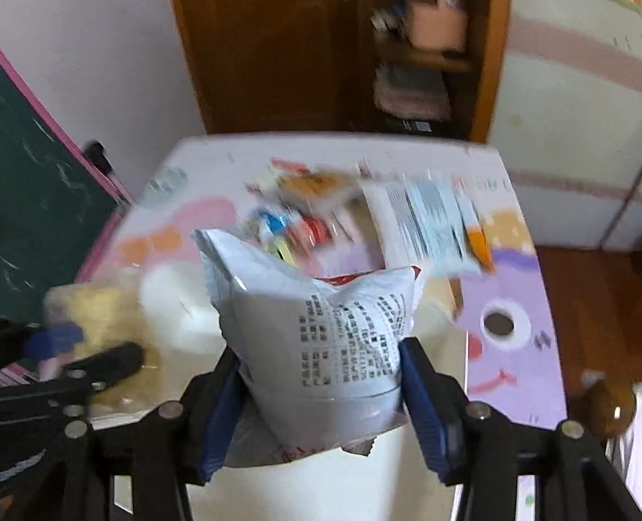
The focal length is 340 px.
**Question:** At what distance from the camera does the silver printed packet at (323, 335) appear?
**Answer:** 9.7 centimetres.

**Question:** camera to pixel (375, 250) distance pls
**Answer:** 43.3 centimetres.

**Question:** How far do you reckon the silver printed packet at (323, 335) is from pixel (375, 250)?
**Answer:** 34.5 centimetres.

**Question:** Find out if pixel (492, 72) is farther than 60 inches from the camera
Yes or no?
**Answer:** No.

